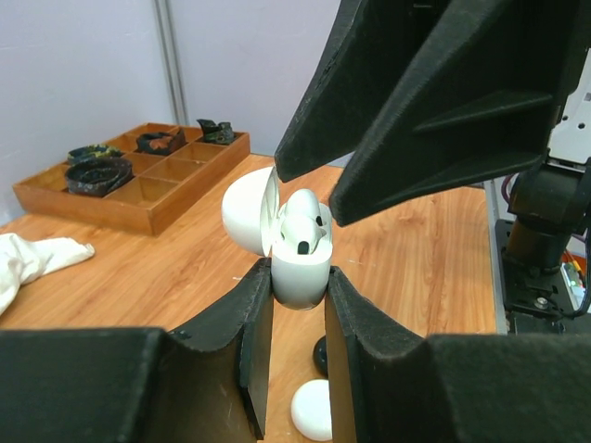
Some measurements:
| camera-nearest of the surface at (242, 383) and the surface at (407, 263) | The surface at (242, 383) |
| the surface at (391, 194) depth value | 4.7 inches |
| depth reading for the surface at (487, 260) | 19.0 inches |
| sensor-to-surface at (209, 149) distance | 28.6 inches |
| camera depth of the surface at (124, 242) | 20.6 inches |
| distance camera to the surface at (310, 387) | 12.1 inches |
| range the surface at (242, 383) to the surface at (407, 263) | 17.2 inches |
